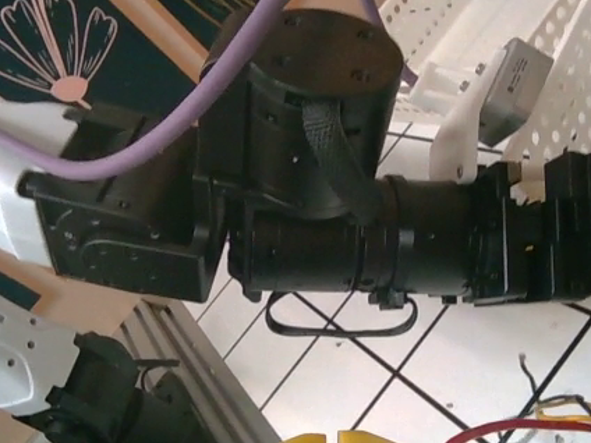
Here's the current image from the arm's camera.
[request] Would the spot at (498, 360) be more than 200 millimetres from the camera in this shot?
(A) Yes
(B) No
[reply] A
[request] Any idea how far the spot at (540, 190) is from the spot at (506, 112)?
(A) 27 millimetres
(B) 43 millimetres
(C) 69 millimetres
(D) 111 millimetres
[reply] B
[request] how far away is the spot at (562, 192) from the spot at (436, 293)
(A) 71 millimetres
(B) 366 millimetres
(C) 212 millimetres
(D) 123 millimetres
[reply] A
[request] The spot at (562, 192) closer than 100 millimetres to the lens?
(A) Yes
(B) No
[reply] B
[request] Check: the spot at (540, 190) nearer than 100 millimetres to camera?
(A) Yes
(B) No
[reply] B
[request] The spot at (315, 339) farther than the spot at (495, 442) by?
(A) 171 millimetres
(B) 481 millimetres
(C) 286 millimetres
(D) 102 millimetres
[reply] A
